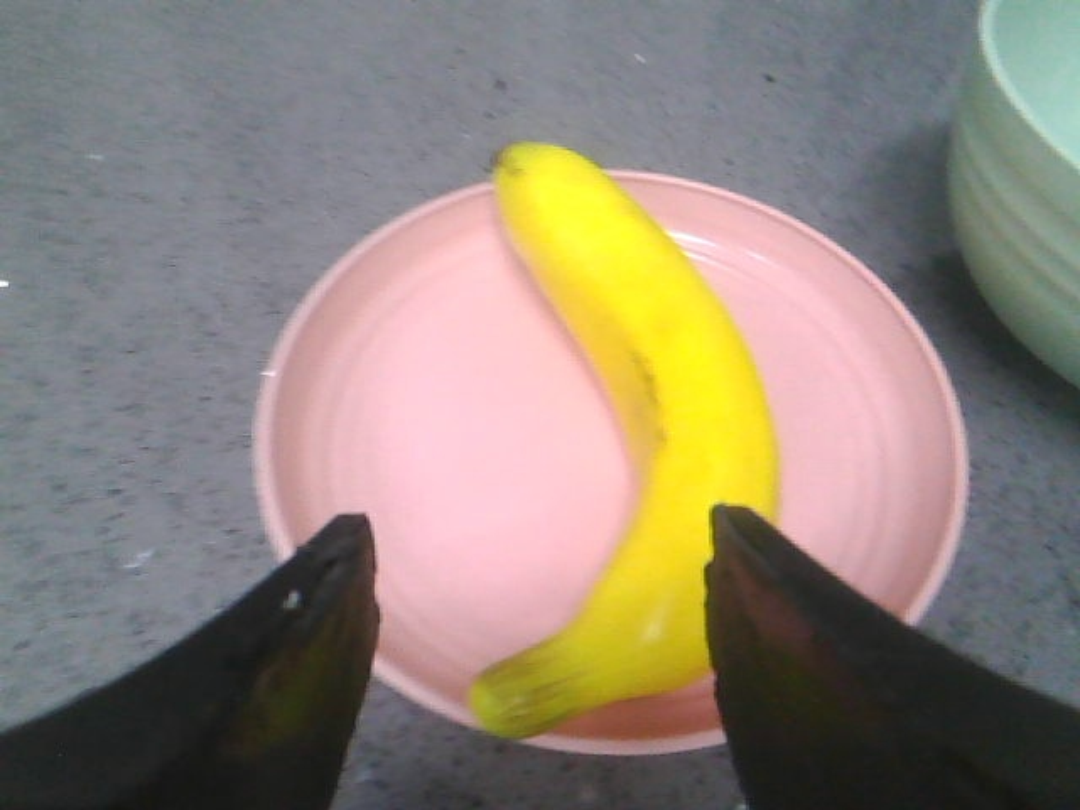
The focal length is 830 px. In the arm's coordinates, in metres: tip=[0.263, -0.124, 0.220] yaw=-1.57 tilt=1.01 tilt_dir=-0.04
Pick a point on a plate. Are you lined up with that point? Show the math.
Plate: pixel (422, 456)
Where the gripper would land, going straight down: (505, 736)
Error right in the picture ~ -0.026 m
Error up in the picture ~ 0.088 m
Picture right, in the arm's axes = (cos(yaw), sin(yaw)) = (cos(-1.57), sin(-1.57)) = (0.001, -1.000)
Picture up, in the arm's axes = (-sin(yaw), cos(yaw)) = (1.000, 0.001)
Move = error right * picture right + error up * picture up = -0.026 * (0.001, -1.000) + 0.088 * (1.000, 0.001) = (0.088, 0.026) m
New position = tip + move = (0.263, -0.124) + (0.088, 0.026) = (0.351, -0.098) m
Length of the move = sqrt(0.088**2 + 0.026**2) = 0.092 m
Lined up (within 0.02 m)? 0.092 >= 0.02, so no
